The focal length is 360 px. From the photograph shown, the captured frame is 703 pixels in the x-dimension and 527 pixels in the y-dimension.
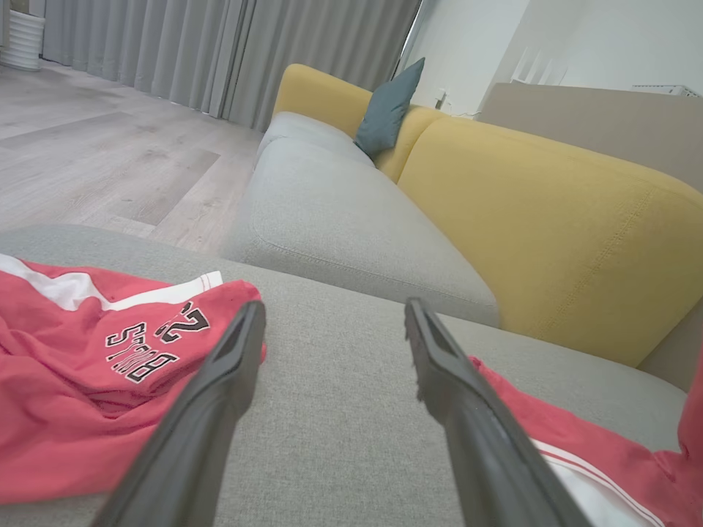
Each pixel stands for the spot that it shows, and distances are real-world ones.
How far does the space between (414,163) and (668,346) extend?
1.071 metres

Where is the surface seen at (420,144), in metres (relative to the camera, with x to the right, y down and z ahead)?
(0.293, -0.505, 1.560)

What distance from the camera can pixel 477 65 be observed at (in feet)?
6.419

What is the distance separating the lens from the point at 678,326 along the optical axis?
759mm

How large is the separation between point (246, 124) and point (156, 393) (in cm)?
367.5

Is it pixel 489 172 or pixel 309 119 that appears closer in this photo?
pixel 489 172

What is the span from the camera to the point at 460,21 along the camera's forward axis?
2.319 m

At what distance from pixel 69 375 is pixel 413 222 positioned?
86.6 cm

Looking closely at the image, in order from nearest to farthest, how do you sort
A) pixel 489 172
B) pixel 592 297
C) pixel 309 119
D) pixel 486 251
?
1. pixel 592 297
2. pixel 486 251
3. pixel 489 172
4. pixel 309 119

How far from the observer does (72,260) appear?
1.066 ft

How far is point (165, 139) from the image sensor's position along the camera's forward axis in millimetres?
2099

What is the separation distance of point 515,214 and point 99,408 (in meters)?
0.883

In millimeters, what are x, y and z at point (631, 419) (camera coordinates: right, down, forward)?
(332, 185, 420)

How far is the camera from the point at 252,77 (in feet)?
10.827

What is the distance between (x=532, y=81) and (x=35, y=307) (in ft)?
6.735

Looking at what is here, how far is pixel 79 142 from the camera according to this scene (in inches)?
61.59

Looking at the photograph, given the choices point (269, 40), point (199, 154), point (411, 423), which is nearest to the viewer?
point (411, 423)

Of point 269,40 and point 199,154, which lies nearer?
point 199,154

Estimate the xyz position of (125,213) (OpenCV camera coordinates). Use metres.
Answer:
(-0.761, -0.170, 1.168)

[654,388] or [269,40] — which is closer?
[654,388]

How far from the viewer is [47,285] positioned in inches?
9.39

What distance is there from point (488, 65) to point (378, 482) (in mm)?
2074

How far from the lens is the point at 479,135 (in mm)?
1179
